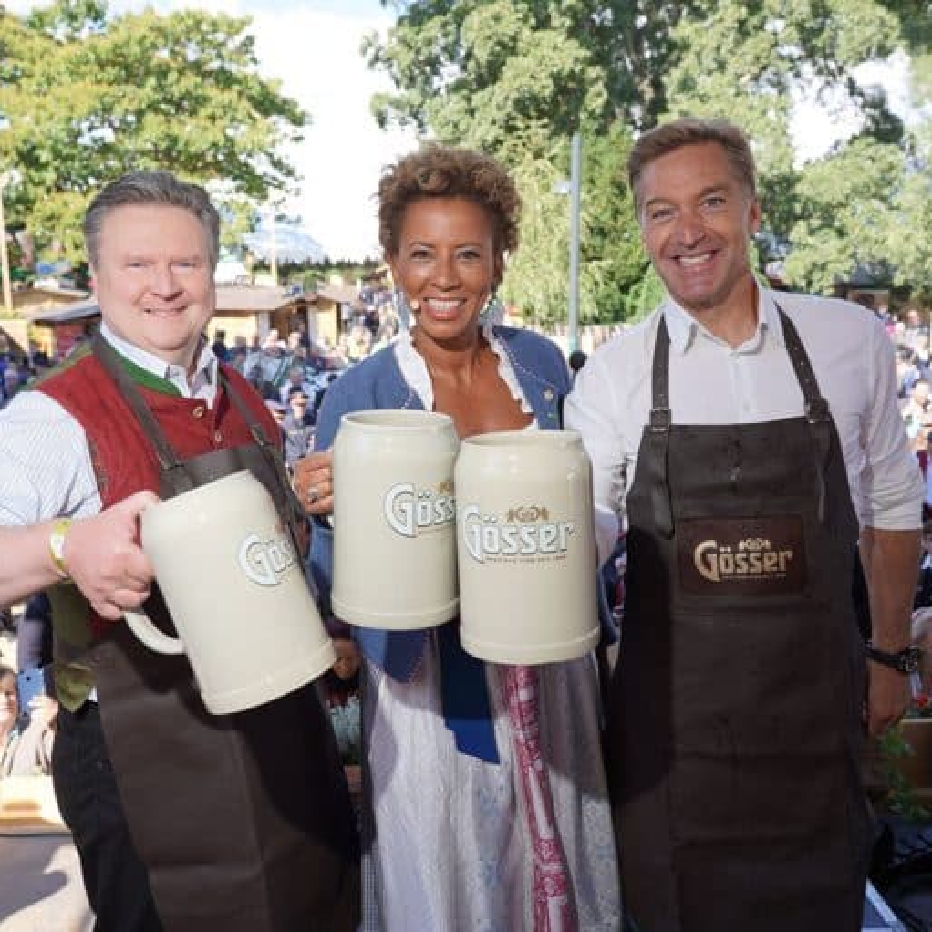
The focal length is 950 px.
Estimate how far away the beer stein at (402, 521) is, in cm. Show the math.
Edge pixels: (395, 410), (394, 632)
Physical span ≈ 27.7 cm
Apparent span = sqrt((395 - 394)^2 + (632 - 410)^2) = 222 px
Depth = focal length * physical span / apparent span = 950 * 27.7 / 222 = 118.5 cm
